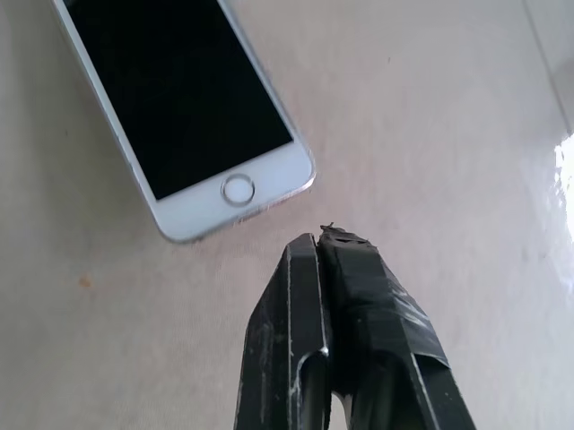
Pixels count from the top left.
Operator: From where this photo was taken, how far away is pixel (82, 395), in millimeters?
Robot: 115 millimeters
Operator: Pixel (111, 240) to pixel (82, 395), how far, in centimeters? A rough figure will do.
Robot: 5 centimeters
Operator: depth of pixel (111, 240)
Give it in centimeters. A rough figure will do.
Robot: 12 centimeters
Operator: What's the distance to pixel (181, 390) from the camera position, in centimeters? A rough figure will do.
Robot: 12 centimeters
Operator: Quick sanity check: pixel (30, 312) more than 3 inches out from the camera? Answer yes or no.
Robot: yes
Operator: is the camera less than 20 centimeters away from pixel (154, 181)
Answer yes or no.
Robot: yes
